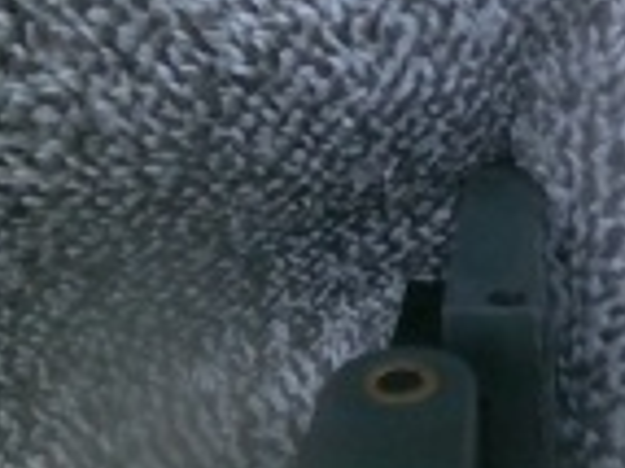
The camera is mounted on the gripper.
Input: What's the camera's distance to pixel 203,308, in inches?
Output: That's 3.8 in.
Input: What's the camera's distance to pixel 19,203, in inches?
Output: That's 3.6 in.
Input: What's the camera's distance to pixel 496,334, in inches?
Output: That's 2.8 in.
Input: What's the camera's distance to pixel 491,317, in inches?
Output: That's 2.8 in.
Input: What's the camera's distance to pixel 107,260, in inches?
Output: That's 3.8 in.
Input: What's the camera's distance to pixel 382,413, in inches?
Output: That's 2.7 in.
